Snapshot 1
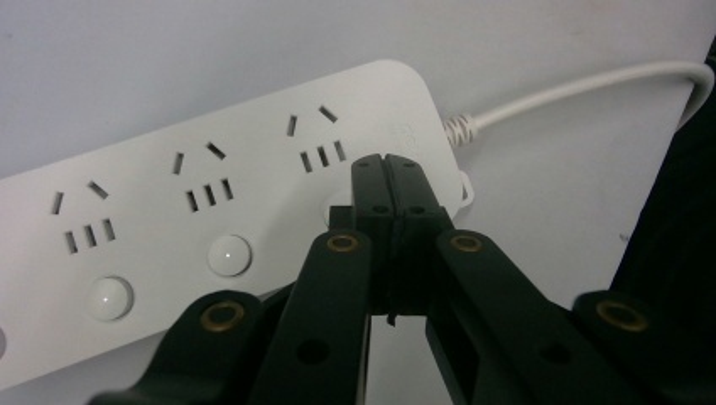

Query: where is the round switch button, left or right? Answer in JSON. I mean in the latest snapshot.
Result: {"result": "left"}
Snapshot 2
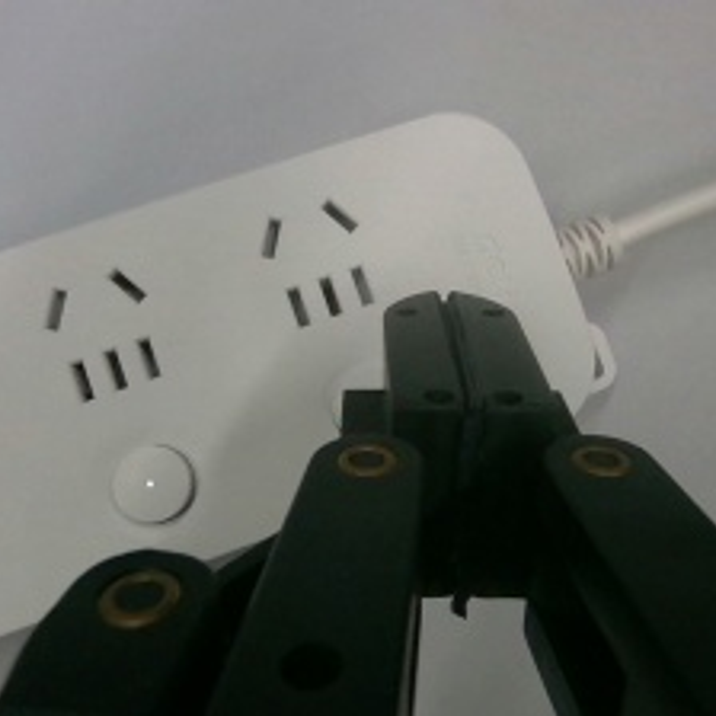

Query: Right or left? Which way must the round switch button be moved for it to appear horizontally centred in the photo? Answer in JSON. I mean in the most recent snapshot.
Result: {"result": "right"}
